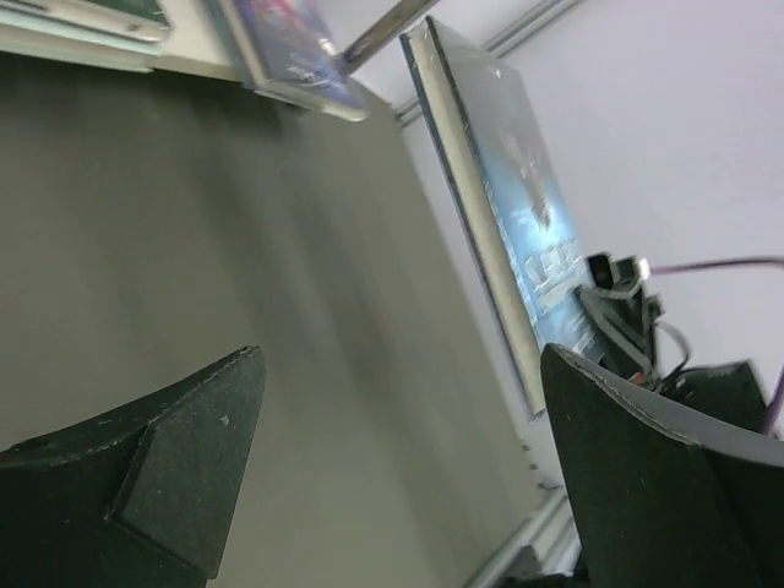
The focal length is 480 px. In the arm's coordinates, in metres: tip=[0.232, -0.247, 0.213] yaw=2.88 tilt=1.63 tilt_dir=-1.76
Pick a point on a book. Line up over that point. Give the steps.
Book: at (478, 113)
Spot straight below the gripper: (89, 508)
Error right in the picture: about 0.022 m
Error up in the picture: about 0.165 m
Picture right, in the arm's axes = (cos(yaw), sin(yaw)) = (cos(2.88), sin(2.88)) = (-0.966, 0.259)
Picture up, in the arm's axes = (-sin(yaw), cos(yaw)) = (-0.259, -0.966)
Move = error right * picture right + error up * picture up = 0.022 * (-0.966, 0.259) + 0.165 * (-0.259, -0.966) = (-0.064, -0.154) m
Goal = tip + move = (0.232, -0.247) + (-0.064, -0.154) = (0.168, -0.401) m
Distance to move = sqrt((-0.064)^2 + (-0.154)^2) = 0.167 m
Lined up already (within 0.02 m)? 0.167 >= 0.02, so no
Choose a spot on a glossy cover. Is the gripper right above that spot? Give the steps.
Glossy cover: at (548, 266)
Spot straight below the gripper: (89, 508)
Error right in the picture: about 0.110 m
Error up in the picture: about 0.124 m
Picture right, in the arm's axes = (cos(yaw), sin(yaw)) = (cos(2.88), sin(2.88)) = (-0.966, 0.259)
Picture up, in the arm's axes = (-sin(yaw), cos(yaw)) = (-0.259, -0.966)
Move = error right * picture right + error up * picture up = 0.110 * (-0.966, 0.259) + 0.124 * (-0.259, -0.966) = (-0.138, -0.091) m
Goal = tip + move = (0.232, -0.247) + (-0.138, -0.091) = (0.094, -0.338) m
Distance to move = sqrt((-0.138)^2 + (-0.091)^2) = 0.165 m
Lined up (within 0.02 m)? 0.165 >= 0.02, so no
